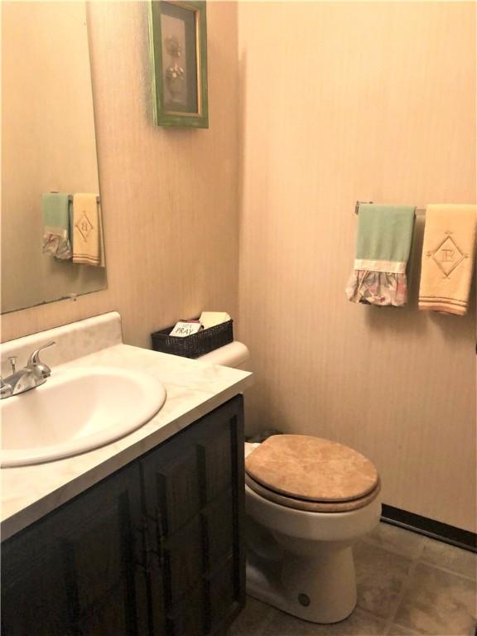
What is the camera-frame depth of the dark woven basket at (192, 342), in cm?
174.0
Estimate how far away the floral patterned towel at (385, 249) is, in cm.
176.5
